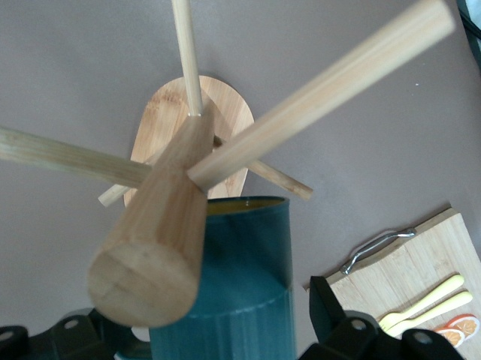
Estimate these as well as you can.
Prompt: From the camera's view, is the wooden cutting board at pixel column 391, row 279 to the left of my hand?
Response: no

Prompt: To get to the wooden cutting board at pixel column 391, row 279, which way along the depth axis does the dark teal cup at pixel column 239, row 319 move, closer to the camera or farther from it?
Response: farther

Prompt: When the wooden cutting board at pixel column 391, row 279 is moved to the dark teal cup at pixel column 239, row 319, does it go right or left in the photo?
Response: left

